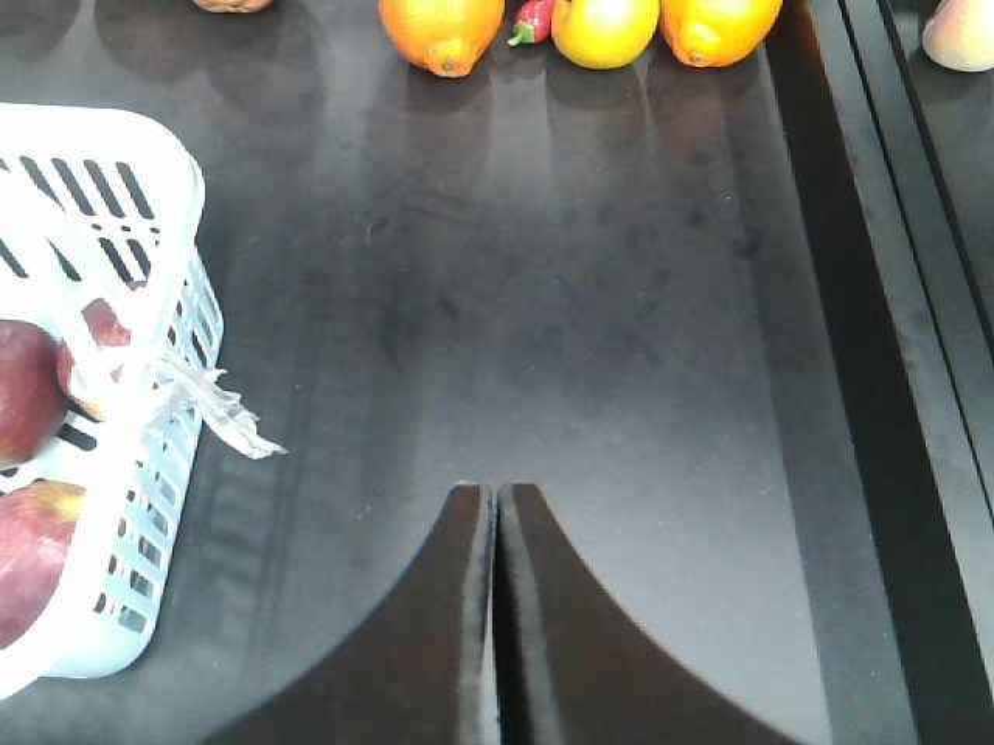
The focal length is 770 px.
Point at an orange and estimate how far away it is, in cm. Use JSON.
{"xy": [443, 38], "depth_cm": 57.1}
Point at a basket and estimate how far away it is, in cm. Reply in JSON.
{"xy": [109, 612], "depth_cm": 34.0}
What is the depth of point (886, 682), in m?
0.422
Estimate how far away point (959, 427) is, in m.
0.423
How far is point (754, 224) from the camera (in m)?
0.568
